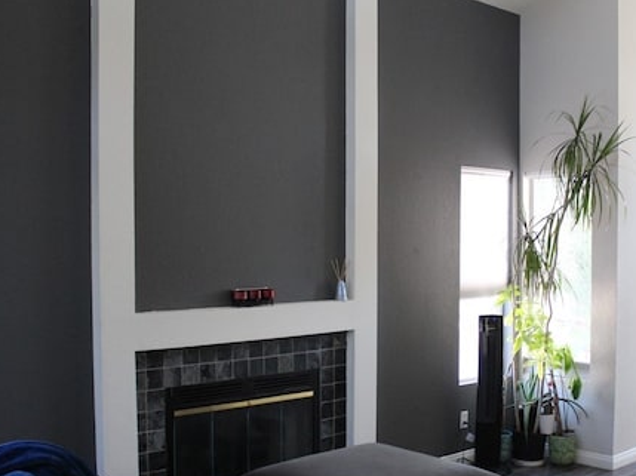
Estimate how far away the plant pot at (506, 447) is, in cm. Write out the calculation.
Edges: (506, 430), (505, 462)
Physical size ≈ 21.8 cm
Size in the image = √((506 − 505)² + (462 − 430)²) = 32 px
Focal length ≈ 830 px
Depth = focal length × physical size ÷ size in the image = 830 × 21.8 ÷ 32 = 565.4 cm
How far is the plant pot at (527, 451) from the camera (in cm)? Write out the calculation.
Edges: (512, 448), (546, 448)
Physical size ≈ 23.1 cm
Size in the image = 546 − 512 = 34 px
Depth = focal length × physical size ÷ size in the image = 830 × 23.1 ÷ 34 = 563.9 cm
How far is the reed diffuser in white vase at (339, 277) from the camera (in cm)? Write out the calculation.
Edges: (338, 258), (340, 301)
Physical size ≈ 24.7 cm
Size in the image = √((340 − 338)² + (301 − 258)²) = 43 px
Depth = focal length × physical size ÷ size in the image = 830 × 24.7 ÷ 43 = 476.8 cm
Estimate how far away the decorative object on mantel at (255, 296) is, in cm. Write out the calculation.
Edges: (230, 297), (275, 296)
Physical size ≈ 23.8 cm
Size in the image = √((275 − 230)² + (297 − 296)²) = 45 px
Depth = focal length × physical size ÷ size in the image = 830 × 23.8 ÷ 45 = 439.0 cm
